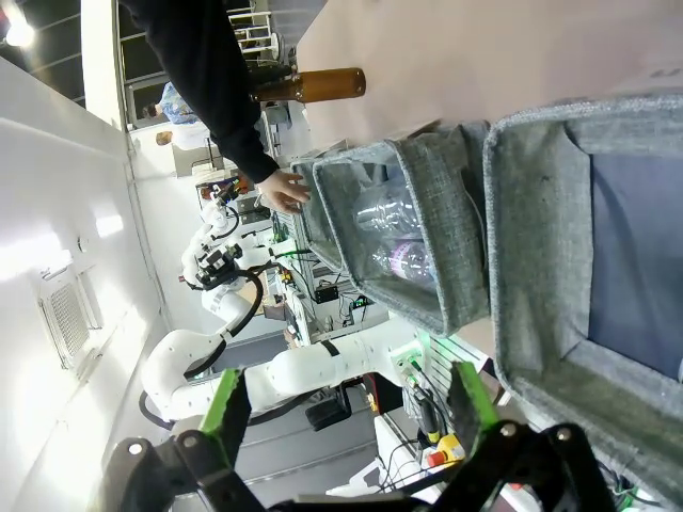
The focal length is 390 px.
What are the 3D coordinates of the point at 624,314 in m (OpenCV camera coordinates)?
(0.226, 0.041, 0.247)

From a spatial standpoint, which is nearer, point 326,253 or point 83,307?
point 326,253

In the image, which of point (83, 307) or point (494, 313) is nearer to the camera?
point (494, 313)

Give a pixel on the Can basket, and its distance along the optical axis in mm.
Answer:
(523, 245), 293 mm

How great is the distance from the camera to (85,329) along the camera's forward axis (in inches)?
109.40

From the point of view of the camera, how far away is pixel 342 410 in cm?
335.3

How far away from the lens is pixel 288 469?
3798 mm

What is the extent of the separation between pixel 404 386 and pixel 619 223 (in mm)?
856

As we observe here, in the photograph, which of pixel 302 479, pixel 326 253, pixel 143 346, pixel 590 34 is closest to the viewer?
pixel 590 34

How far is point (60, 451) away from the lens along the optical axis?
1.76 metres

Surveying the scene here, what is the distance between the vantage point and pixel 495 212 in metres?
0.27

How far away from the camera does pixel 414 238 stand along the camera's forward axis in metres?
0.50

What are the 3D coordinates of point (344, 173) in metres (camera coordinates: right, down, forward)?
(0.004, -0.146, 0.609)

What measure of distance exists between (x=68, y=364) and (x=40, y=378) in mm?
418

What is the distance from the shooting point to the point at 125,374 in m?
3.36

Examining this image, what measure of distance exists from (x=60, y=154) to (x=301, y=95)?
3580 mm

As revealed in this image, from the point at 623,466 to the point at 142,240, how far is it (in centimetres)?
606.4

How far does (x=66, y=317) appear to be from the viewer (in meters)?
2.50
